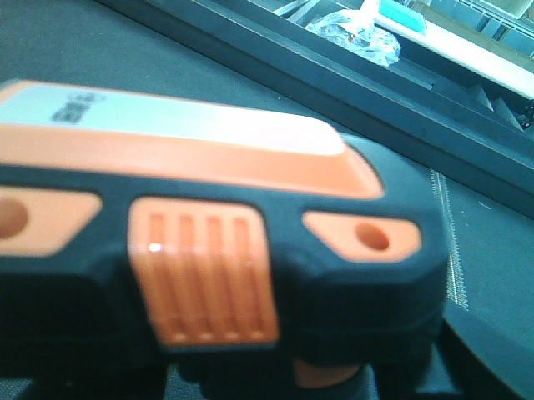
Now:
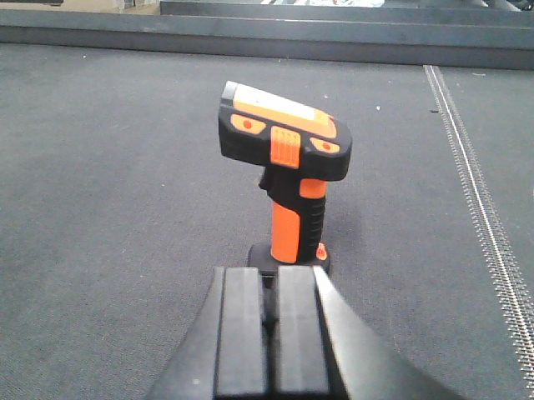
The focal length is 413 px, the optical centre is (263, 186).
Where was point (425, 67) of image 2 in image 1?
[431, 173]
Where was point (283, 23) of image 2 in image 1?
[299, 59]
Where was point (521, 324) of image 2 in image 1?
out of view
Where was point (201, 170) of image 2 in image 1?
hidden
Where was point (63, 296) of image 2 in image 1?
out of view
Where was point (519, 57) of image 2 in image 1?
[530, 203]
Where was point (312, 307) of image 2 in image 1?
out of view
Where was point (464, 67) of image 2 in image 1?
[470, 189]
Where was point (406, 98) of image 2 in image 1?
hidden
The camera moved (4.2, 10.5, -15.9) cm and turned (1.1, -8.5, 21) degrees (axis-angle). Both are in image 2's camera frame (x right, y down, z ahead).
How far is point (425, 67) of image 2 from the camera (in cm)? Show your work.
In image 1: (431, 173)
Lens distortion: small
With the camera's turn undone = (431, 173) rotated by (-1.1, 8.5, -21) degrees = (490, 105)
Disparity in x = 490 − 425 = 65 px
Pixels from centre = 490 − 263 = 227 px
Depth = (focal length × move right − pixels from centre × move ahead) / disparity = (413 × 4.2 − 227 × (-15.9)) / 65 = (1734.6 − (-3609.3)) / 65 = 5343.9 / 65 = 82.2 cm
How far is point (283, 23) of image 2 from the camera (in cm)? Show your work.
In image 1: (299, 59)
Lens distortion: small
With the camera's turn undone = (299, 59) rotated by (-1.1, 8.5, -21) degrees = (313, 50)
Disparity in x = 313 − 283 = 30 px
Pixels from centre = 313 − 263 = 50 px
Depth = (focal length × move right − pixels from centre × move ahead) / disparity = (413 × 4.2 − 50 × (-15.9)) / 30 = (1734.6 − (-795)) / 30 = 2529.6 / 30 = 84.3 cm
